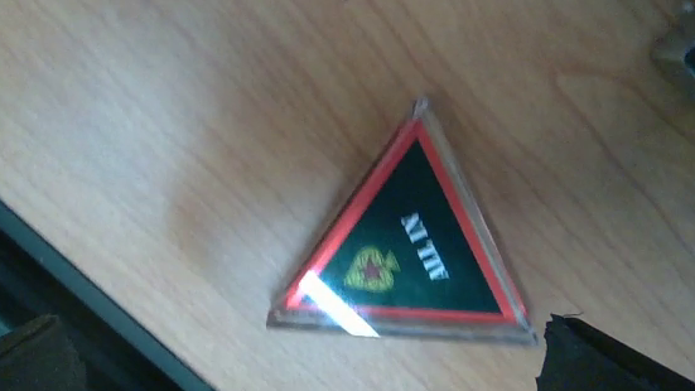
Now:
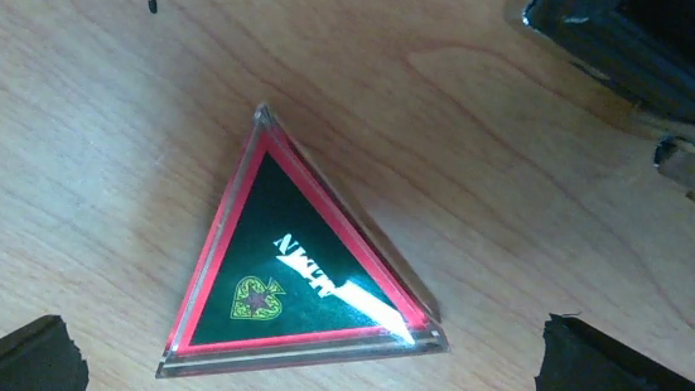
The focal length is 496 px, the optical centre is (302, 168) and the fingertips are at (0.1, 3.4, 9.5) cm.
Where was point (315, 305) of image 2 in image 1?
[424, 286]
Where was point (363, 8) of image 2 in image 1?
[528, 27]
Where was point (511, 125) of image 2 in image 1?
[632, 153]
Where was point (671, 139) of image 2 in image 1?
out of view
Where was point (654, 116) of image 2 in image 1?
out of view
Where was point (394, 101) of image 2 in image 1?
[534, 113]
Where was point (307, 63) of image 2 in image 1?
[466, 66]
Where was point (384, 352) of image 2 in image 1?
[474, 340]
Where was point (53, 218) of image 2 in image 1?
[200, 165]
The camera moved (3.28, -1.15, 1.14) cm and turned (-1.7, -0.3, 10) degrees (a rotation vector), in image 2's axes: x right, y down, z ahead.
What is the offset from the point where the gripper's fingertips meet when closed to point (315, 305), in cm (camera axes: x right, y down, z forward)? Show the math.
Same point in image 1: (424, 286)
Lens distortion: small
Corrected for the turn = (424, 286) rotated by (1.7, 0.3, -10) degrees = (443, 248)
Shift in x = 443 - 315 = 128 px
Pixels from centre = 443 - 302 = 141 px
Depth = (focal length * move right - pixels from centre * move ahead) / shift = (496 * 3.28 - 141 * 1.14) / 128 = (1626.88 - 160.74) / 128 = 1466.14 / 128 = 11.5 cm
Right of the camera = (x - centre x) * depth / focal length = (315 - 302) * 11.5 / 496 = 0.3 cm
Down from the camera = (y - centre y) * depth / focal length = (305 - 168) * 11.5 / 496 = 3.2 cm
From the fingertips = (right, down, depth) - fingertips = (0.3, 3.2, 11.5) - (0.1, 3.4, 9.5) = (0.2, -0.2, 2.0) cm
Would closing now pinch that exact spot? no
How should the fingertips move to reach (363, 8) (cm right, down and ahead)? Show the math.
Same point in image 1: (528, 27)
Lens distortion: small
Corrected for the turn = (528, 27) rotated by (1.7, 0.3, -10) degrees = (504, -27)
Shift in x = 504 - 363 = 141 px
Pixels from centre = 504 - 302 = 202 px
Depth = (focal length * move right - pixels from centre * move ahead) / shift = (496 * 3.28 - 202 * 1.14) / 141 = (1626.88 - 230.28) / 141 = 1396.6 / 141 = 9.9 cm
Right of the camera = (x - centre x) * depth / focal length = (363 - 302) * 9.9 / 496 = 1.2 cm
Down from the camera = (y - centre y) * depth / focal length = (8 - 168) * 9.9 / 496 = -3.2 cm
From the fingertips = (right, down, depth) - fingertips = (1.2, -3.2, 9.9) - (0.1, 3.4, 9.5) = (1.1, -6.6, 0.4) cm
Would closing now pinch that exact spot? no
